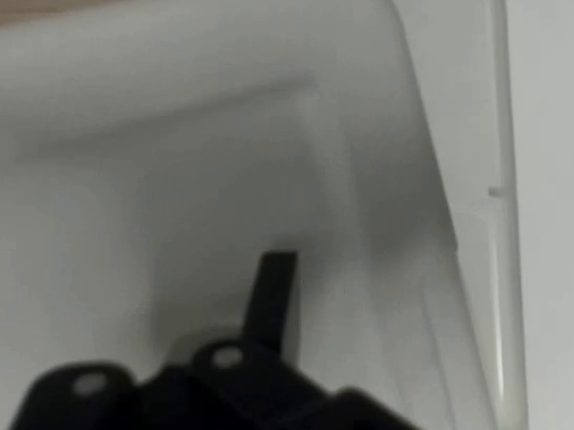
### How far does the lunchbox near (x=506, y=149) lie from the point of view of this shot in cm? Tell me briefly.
Roughly 19.5 centimetres from the viewpoint.

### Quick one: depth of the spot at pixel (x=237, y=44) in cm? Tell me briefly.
Looks like 15.1 centimetres.

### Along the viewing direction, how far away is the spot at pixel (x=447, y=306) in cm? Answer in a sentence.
That's 17.4 centimetres.

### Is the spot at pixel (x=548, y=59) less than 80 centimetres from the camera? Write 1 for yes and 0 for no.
1

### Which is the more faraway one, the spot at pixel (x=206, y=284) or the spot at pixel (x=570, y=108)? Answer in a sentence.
The spot at pixel (x=570, y=108) is the more distant one.

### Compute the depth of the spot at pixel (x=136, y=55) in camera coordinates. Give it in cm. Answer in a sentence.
I'd estimate 14.7 centimetres.

